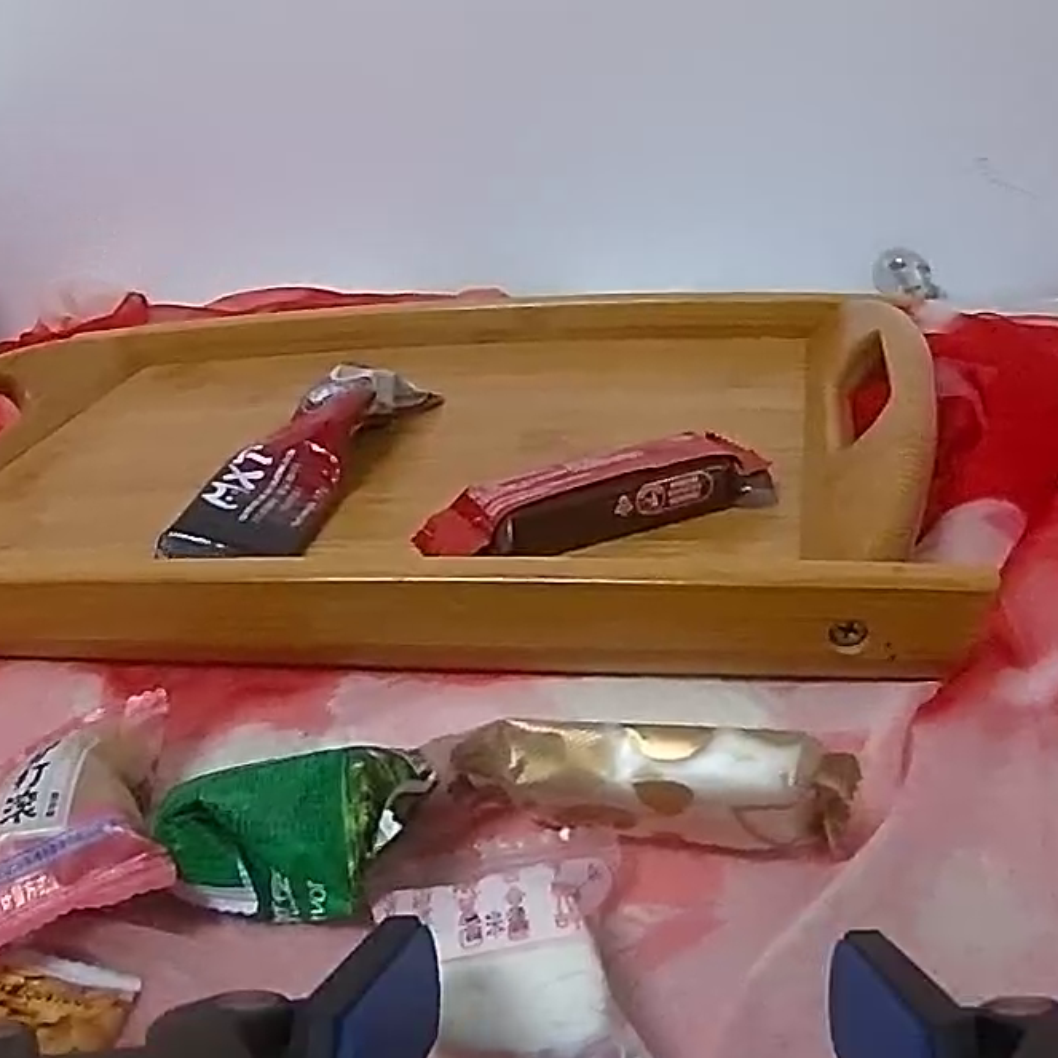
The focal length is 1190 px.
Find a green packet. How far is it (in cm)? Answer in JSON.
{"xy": [275, 840], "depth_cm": 19.7}
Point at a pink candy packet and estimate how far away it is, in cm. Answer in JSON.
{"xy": [63, 833], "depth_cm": 19.8}
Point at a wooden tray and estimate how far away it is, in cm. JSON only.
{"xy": [53, 493], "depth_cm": 36.6}
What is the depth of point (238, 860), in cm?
19.9
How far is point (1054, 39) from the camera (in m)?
0.57
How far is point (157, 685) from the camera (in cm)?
26.9
